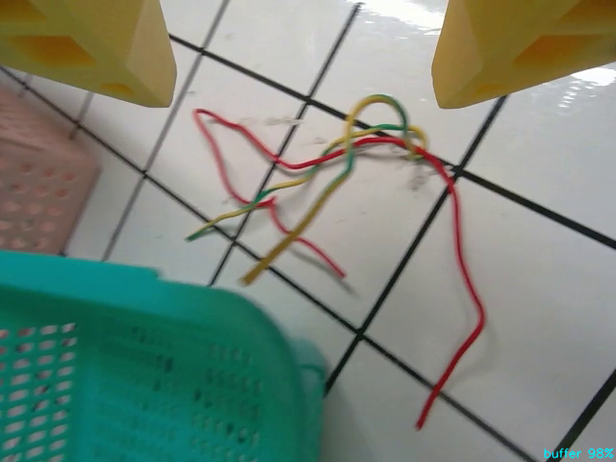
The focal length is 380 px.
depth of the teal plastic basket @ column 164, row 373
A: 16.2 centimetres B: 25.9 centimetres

B

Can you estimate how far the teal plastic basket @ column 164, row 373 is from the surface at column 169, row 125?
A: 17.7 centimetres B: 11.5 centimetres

A

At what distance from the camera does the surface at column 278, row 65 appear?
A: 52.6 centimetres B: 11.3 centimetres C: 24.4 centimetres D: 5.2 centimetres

C

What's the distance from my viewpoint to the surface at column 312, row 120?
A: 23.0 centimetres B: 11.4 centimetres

A

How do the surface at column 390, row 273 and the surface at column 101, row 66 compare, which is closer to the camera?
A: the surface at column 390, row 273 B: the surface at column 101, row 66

B

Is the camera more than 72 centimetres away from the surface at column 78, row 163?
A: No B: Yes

A

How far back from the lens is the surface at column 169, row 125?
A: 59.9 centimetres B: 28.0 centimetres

B

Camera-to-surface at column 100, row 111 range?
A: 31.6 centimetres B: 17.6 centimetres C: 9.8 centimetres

A

